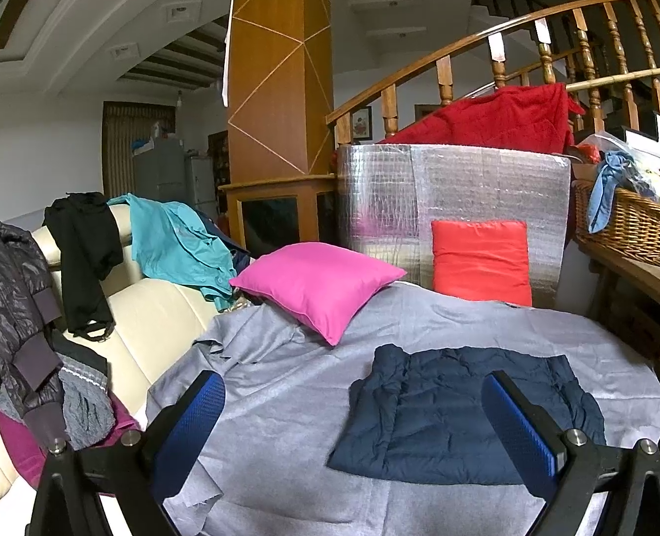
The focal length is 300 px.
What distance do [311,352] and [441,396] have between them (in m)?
0.376

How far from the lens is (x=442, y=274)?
41.36 inches

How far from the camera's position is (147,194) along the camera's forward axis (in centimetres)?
360.7

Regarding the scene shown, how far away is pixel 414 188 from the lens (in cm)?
116.6

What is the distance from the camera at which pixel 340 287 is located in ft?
2.564

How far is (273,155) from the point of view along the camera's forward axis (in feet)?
3.624

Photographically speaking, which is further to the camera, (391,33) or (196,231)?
(391,33)

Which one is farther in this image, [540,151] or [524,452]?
[540,151]

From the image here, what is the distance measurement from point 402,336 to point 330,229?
2.134 ft

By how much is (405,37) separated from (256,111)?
355.9 centimetres

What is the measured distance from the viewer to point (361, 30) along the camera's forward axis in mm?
3103

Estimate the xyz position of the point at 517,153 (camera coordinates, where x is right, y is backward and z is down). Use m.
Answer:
(0.720, -0.952, -0.462)

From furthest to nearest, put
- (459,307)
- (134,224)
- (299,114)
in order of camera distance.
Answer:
(299,114)
(459,307)
(134,224)

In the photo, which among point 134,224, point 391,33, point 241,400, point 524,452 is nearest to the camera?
point 524,452

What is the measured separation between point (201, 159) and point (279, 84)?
3845 mm

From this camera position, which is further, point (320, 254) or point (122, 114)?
point (122, 114)

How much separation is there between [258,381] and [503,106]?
127.8 cm

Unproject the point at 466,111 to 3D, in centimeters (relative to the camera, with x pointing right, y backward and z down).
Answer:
(52.9, -99.8, -63.5)

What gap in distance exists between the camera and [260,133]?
1.097 meters

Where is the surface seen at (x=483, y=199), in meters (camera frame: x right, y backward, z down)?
(0.609, -1.073, -0.284)

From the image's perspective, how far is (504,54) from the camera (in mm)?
890

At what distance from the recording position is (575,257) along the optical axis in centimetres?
96.8

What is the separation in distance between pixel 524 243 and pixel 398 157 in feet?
1.994
